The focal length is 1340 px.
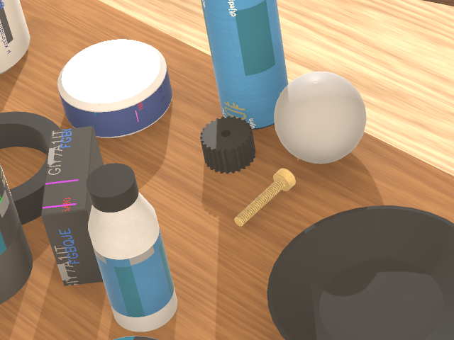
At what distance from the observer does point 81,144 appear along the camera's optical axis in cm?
91.4

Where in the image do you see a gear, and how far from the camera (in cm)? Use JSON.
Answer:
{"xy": [228, 144], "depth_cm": 96.6}

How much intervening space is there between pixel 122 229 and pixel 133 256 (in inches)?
0.88

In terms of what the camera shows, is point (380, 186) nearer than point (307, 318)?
No

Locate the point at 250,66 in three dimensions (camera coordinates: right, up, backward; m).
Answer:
(0.016, 0.074, -0.961)

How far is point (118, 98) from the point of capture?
100.1 centimetres

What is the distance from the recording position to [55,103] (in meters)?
1.064

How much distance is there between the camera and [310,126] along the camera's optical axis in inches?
36.49

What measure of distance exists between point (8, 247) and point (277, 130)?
206 mm

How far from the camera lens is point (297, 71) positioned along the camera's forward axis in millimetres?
2127

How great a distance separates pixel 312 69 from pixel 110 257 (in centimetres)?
132.8

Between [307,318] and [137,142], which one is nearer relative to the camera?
[307,318]

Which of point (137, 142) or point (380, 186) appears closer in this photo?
point (380, 186)

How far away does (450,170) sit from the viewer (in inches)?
75.50

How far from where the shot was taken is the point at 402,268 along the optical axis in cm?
88.2

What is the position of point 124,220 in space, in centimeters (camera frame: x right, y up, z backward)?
(-6.2, -3.1, -81.6)

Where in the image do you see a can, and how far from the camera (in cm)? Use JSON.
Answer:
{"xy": [115, 88], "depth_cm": 101.1}

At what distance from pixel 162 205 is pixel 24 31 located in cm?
23.2

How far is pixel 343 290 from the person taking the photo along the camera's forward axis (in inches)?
34.45
